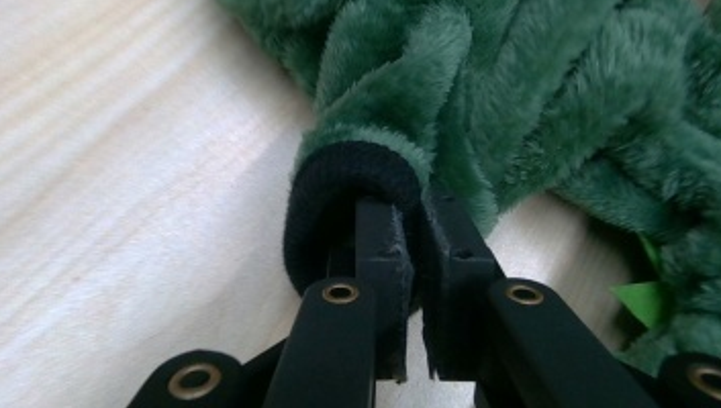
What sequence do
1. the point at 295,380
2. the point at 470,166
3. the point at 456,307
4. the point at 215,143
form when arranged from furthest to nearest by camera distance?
the point at 215,143
the point at 470,166
the point at 456,307
the point at 295,380

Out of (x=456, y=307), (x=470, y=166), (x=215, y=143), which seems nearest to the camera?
(x=456, y=307)

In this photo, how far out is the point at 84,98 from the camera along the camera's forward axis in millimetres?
122

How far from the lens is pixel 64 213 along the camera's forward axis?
0.368 ft

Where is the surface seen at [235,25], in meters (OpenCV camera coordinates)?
(-0.039, -0.056, 0.137)

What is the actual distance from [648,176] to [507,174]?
0.034 metres

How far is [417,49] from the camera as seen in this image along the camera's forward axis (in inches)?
3.63

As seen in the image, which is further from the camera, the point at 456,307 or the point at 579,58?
the point at 579,58

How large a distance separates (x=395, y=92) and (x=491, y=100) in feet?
0.083

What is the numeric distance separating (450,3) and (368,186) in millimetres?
46

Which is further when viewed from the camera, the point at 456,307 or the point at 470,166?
the point at 470,166

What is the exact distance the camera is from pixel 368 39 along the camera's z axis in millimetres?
99

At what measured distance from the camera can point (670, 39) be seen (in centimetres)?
10.0

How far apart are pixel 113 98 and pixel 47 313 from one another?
0.191 ft

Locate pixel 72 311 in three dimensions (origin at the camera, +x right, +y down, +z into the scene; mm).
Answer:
(-69, 26, 106)

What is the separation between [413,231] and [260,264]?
4.6 cm

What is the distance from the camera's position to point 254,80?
5.23 inches

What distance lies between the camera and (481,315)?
7.4 cm

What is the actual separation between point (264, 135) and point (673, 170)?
0.348ft

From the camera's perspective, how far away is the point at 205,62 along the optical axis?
132mm

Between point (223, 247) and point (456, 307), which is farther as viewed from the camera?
point (223, 247)

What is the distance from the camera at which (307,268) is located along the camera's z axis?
9.5 cm

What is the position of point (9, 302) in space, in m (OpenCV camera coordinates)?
(-0.082, 0.023, 0.104)
